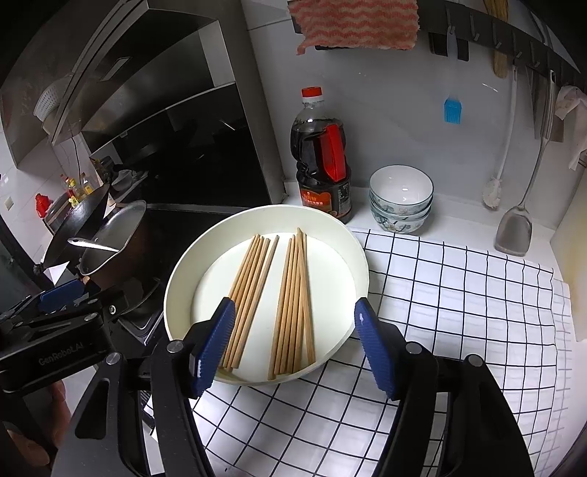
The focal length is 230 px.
distance camera the surface at (342, 397)
A rough figure will do. Answer: That's 24 cm.
Is the distance from the camera to the surface at (115, 259) greater than the distance to the surface at (465, 170)? Return a boolean. Answer: False
How far does the surface at (220, 222) sit from the surface at (244, 281)? A rough figure will do. Answer: About 11 cm apart.
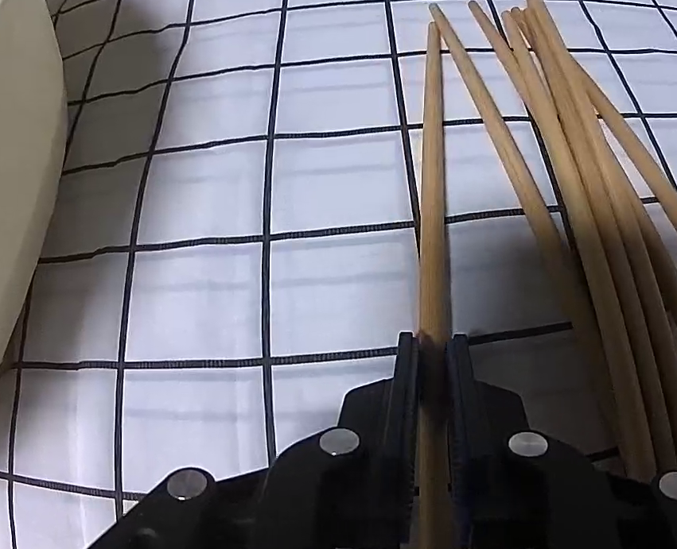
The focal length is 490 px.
distance camera the surface at (147, 89)
A rough figure will do. Answer: That's 19 cm.
Is the distance from the camera to the surface at (134, 480) greater than the distance to the surface at (555, 129)? Return a boolean. Answer: False
How far does the surface at (49, 175) sit from the surface at (169, 65)? A rough figure will do. Answer: About 8 cm apart.
